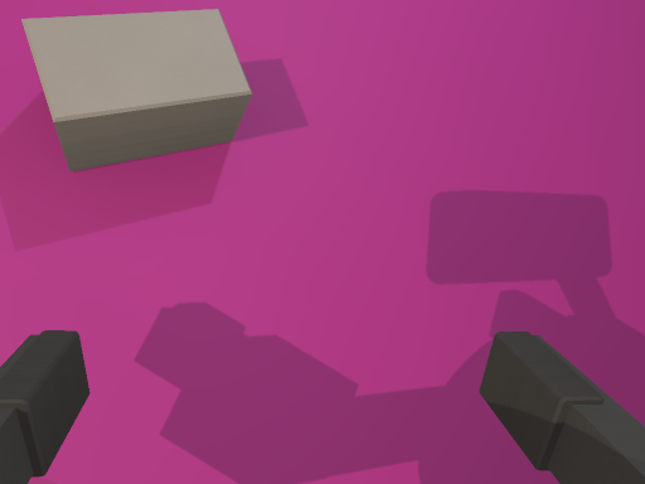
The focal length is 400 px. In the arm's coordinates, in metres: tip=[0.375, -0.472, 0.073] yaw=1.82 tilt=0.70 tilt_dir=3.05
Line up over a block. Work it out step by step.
Block: at (137, 83)
Going straight down, the gripper lands at: (246, 363)
Gap right in the image ≈ -0.043 m
Gap up in the image ≈ 0.081 m
Image right, in the arm's axes = (cos(yaw), sin(yaw)) = (cos(1.82), sin(1.82)) = (-0.247, 0.969)
Image up, in the arm's axes = (-sin(yaw), cos(yaw)) = (-0.969, -0.247)
Move = gap right * image right + gap up * image up = -0.043 * (-0.247, 0.969) + 0.081 * (-0.969, -0.247) = (-0.068, -0.062) m
New position = tip + move = (0.375, -0.472) + (-0.068, -0.062) = (0.307, -0.534) m
Length of the move = sqrt((-0.068)^2 + (-0.062)^2) = 0.092 m
Already lined up (within 0.02 m)? 0.092 >= 0.02, so no
